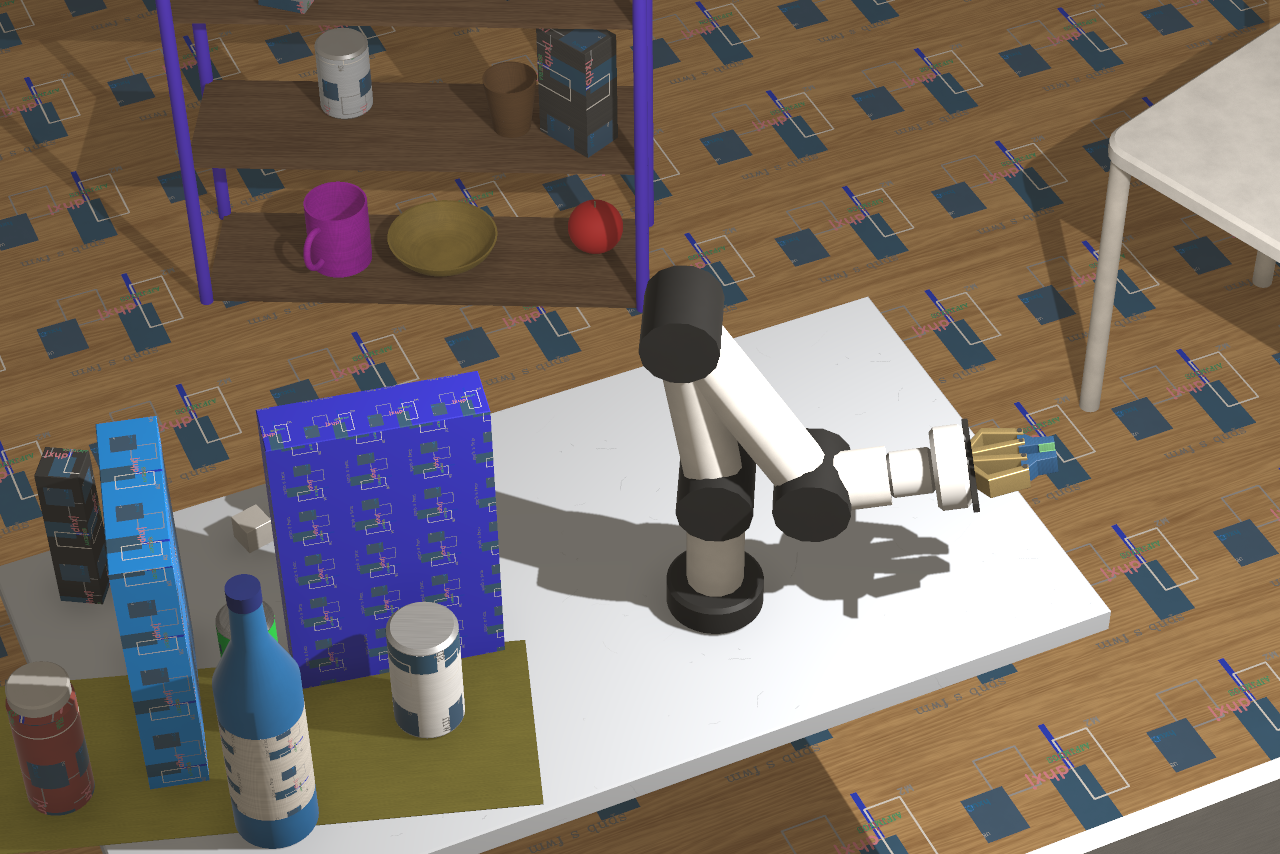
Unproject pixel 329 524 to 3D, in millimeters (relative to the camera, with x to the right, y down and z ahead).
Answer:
(-277, 87, 2613)

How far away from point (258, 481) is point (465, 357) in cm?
36.5

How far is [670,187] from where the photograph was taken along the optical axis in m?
4.399

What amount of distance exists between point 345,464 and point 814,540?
43.9 centimetres

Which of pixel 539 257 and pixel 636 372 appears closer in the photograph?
pixel 636 372

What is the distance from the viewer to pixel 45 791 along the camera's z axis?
8.574 feet

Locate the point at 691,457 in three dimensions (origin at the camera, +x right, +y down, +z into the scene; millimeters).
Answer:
(47, 28, 2664)

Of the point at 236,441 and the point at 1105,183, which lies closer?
the point at 236,441

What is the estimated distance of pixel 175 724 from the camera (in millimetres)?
2611

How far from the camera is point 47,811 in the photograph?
2634 millimetres

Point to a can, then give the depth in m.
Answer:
(425, 669), 2.635 m

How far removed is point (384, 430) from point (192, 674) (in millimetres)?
284

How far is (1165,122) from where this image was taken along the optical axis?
3757 mm

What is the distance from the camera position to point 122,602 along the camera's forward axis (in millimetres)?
2494

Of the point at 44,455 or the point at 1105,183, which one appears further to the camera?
the point at 1105,183

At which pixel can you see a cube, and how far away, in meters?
[252, 528], 2.865 meters

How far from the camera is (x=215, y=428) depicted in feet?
13.214

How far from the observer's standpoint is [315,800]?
2620mm

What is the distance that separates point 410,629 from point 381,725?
127 mm
